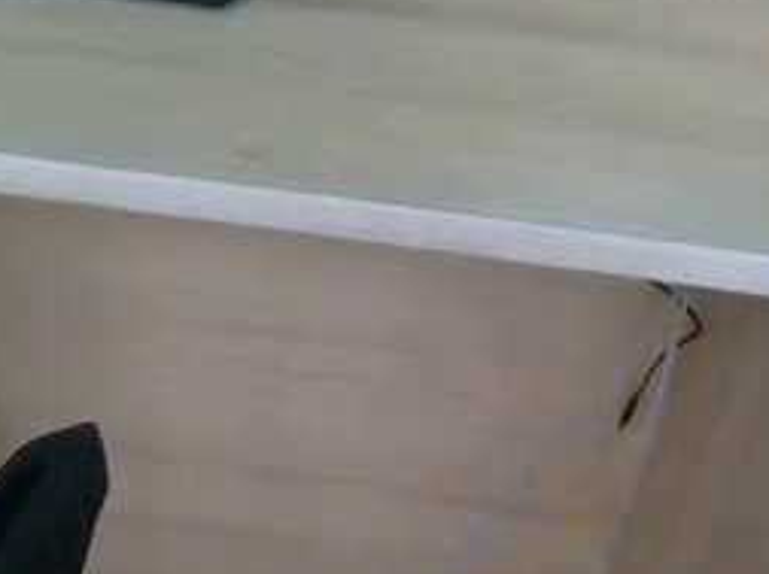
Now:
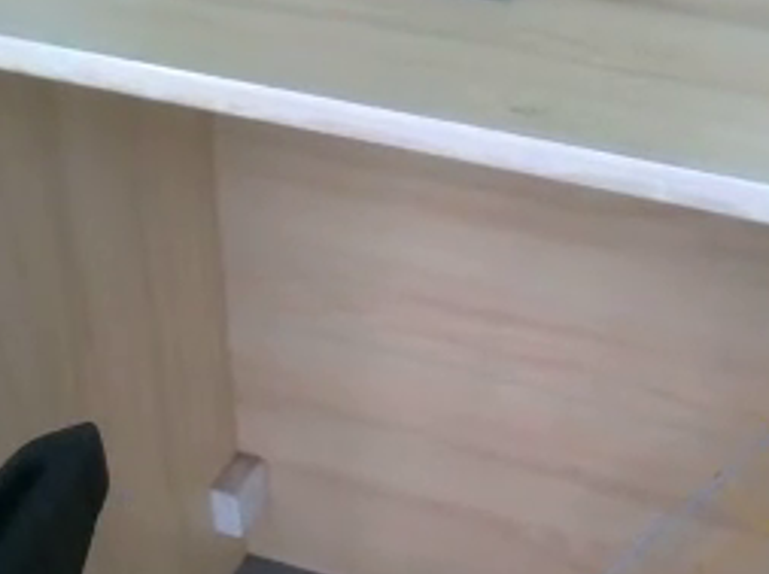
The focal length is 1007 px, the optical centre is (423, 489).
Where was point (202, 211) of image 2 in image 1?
out of view
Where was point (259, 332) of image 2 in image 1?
[24, 375]
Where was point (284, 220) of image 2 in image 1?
[32, 253]
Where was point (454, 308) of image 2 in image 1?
[233, 330]
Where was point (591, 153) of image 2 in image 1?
[326, 202]
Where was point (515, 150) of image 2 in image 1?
[240, 204]
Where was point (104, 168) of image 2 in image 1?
out of view
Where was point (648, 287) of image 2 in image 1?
[433, 291]
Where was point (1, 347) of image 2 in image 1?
out of view
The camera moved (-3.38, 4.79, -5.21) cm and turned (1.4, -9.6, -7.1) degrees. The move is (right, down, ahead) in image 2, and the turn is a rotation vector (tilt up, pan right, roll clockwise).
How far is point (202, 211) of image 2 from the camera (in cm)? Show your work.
Match in image 1: out of view, so can't triangulate
Depth by eye ≈ 103.4 cm
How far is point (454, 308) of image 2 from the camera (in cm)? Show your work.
Match in image 1: (233, 330)
Lens distortion: small
Corrected for the turn = (233, 330) rotated by (-1.4, 9.6, 7.1) degrees = (423, 346)
Disparity in y = 346 - 308 = 38 px
Pixels from centre = 346 - 489 = -143 px
Depth = (focal length · move down - pixels from centre · move ahead) / disparity = (1007 · 4.79 - (-143) · (-5.21)) / 38 = (4823.53 - 745.03) / 38 = 4078.5 / 38 = 107.3 cm
